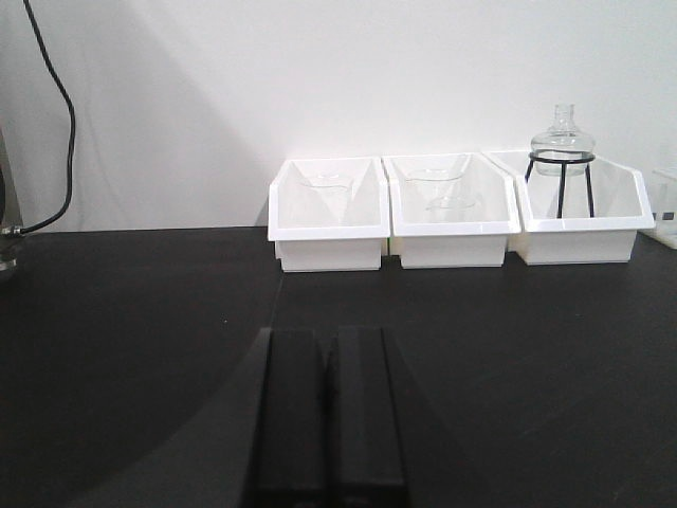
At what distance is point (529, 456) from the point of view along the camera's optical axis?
0.355 meters

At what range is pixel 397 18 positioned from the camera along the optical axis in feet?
2.513

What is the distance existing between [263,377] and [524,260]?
2.069ft

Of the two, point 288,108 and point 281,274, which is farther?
point 288,108

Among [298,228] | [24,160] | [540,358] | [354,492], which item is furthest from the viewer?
[24,160]

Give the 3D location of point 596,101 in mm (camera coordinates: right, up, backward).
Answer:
(407, 198, -803)

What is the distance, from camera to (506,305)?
55.9cm

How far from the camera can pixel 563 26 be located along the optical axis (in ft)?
2.517

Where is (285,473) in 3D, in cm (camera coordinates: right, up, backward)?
(-0.6, -3.4, -7.5)

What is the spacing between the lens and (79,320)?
22.78 inches

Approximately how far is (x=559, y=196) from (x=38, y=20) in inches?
30.61

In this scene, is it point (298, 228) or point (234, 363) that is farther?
point (298, 228)

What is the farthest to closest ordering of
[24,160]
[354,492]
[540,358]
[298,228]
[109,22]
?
[24,160] > [109,22] > [298,228] > [540,358] > [354,492]

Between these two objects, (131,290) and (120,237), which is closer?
(131,290)

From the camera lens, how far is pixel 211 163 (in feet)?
2.789

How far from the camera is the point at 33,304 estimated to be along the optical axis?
2.053ft

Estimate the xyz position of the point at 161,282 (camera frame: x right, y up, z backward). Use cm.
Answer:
(-21.3, -6.5, -67.0)

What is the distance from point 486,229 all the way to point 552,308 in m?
0.129

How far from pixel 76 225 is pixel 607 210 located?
32.22 inches

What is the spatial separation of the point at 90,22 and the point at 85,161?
0.212m

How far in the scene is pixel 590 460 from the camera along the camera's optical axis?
348 millimetres

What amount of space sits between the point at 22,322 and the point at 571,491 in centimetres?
55.5

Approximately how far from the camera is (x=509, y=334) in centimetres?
50.4
